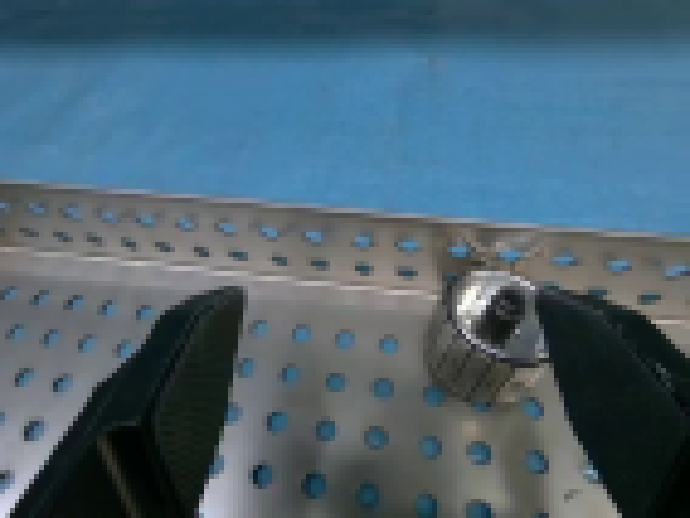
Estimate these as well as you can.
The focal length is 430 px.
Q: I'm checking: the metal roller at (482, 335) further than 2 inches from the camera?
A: Yes.
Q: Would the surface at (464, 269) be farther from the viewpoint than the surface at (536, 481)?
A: Yes.
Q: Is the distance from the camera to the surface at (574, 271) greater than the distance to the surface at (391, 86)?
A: No.
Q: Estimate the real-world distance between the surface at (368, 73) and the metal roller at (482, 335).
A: Roughly 5.8 inches.
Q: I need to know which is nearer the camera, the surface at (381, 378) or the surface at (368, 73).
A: The surface at (381, 378).
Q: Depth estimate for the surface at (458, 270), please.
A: Roughly 5.2 inches.
